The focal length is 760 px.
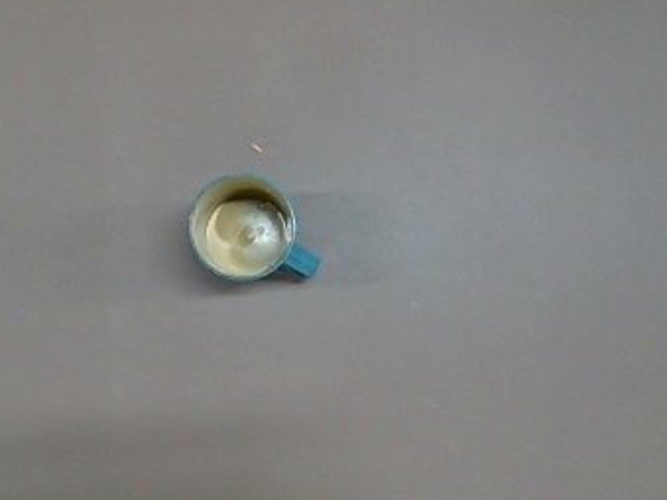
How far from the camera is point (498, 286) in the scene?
680 millimetres

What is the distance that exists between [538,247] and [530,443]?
0.566 ft

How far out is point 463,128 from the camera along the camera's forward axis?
27.09 inches

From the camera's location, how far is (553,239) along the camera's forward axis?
0.686 metres

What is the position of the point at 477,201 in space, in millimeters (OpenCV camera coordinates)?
(126, -42, 684)

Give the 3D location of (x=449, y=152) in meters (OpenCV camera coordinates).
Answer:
(0.102, -0.086, 0.686)

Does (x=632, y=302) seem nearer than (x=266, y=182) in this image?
No

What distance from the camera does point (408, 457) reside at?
666 mm

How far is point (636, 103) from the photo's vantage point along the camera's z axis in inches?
27.47

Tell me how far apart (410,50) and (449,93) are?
0.172 feet

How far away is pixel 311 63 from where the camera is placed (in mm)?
685

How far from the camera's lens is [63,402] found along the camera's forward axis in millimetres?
653

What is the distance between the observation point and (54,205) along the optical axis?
2.181ft

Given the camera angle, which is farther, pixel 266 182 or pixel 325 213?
pixel 325 213

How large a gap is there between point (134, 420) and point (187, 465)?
0.200 ft

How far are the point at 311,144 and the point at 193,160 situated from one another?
0.348 feet

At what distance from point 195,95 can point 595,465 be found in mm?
480

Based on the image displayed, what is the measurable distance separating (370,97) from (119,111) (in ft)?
0.740

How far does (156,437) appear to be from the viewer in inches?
25.81

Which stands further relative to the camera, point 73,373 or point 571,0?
point 571,0

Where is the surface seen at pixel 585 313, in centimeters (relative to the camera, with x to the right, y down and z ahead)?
(22.1, 5.7, 68.2)
